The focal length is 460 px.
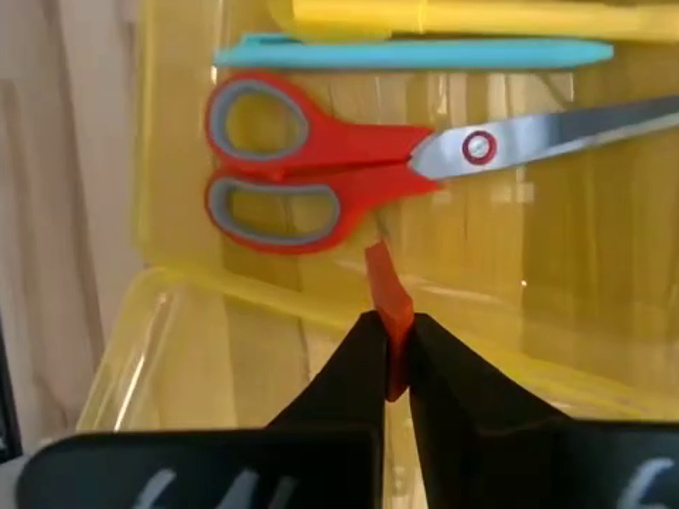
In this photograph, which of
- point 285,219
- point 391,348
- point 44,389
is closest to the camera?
point 391,348

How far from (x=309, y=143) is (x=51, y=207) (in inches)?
6.75

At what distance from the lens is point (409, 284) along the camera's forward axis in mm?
177

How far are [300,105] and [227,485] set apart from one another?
15.5cm

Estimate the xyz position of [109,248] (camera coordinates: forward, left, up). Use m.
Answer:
(0.243, 0.120, 0.003)

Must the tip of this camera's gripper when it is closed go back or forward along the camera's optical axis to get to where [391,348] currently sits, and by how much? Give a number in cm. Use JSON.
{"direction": "back", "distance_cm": 1.9}

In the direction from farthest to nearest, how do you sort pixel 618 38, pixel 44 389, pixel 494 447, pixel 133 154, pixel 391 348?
1. pixel 44 389
2. pixel 133 154
3. pixel 618 38
4. pixel 391 348
5. pixel 494 447

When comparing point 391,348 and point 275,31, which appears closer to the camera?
point 391,348

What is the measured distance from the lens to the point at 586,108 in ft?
0.46

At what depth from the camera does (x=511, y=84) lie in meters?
0.15

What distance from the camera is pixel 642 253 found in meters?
0.14

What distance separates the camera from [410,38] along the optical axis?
15.8 cm

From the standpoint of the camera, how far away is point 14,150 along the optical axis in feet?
0.86

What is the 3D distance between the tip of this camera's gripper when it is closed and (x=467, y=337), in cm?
7.0

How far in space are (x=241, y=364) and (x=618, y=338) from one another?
0.516 feet

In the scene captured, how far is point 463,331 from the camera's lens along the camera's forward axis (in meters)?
0.17

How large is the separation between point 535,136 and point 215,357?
0.558 ft

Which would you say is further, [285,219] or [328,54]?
[285,219]

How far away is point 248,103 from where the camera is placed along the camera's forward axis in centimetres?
18.9

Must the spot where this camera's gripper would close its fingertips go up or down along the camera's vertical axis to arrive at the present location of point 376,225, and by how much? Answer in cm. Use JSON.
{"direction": "up", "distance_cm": 3.0}

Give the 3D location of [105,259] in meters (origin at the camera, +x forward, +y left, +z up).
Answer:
(0.246, 0.123, -0.003)

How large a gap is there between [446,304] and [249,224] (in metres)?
0.09

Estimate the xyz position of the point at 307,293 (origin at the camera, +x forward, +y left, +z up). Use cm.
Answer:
(19.5, 1.3, -1.6)

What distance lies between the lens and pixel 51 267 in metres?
0.27

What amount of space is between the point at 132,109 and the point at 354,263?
133 millimetres

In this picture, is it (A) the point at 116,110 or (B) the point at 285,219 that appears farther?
(A) the point at 116,110

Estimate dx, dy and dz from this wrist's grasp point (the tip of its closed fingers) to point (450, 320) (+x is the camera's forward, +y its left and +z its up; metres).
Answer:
(0.064, -0.027, -0.006)
